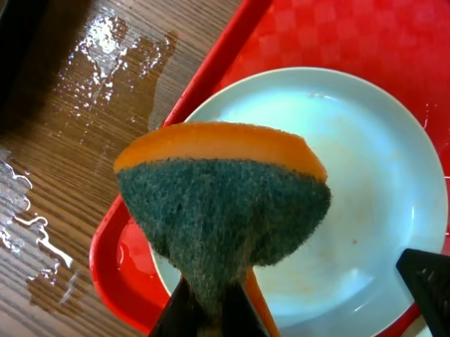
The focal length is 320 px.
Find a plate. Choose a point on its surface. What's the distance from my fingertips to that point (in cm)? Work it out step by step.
Where the fingertips would meet: at (208, 294), depth: about 9.5 cm
Plate: at (336, 292), depth: about 22.4 cm
Forward = object depth - fingertip depth = 22.4 - 9.5 = 12.9 cm
Right of the fingertips: about 8.8 cm
Down from the fingertips: about 4.5 cm
Distance = sqrt(forward^2 + right^2 + down^2) = sqrt(12.9^2 + 8.8^2 + 4.5^2) = 16.3 cm
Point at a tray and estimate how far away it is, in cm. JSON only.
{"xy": [408, 44], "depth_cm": 20.4}
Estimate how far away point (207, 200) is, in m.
0.077
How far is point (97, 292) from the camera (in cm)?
22.9
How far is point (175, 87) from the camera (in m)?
0.210
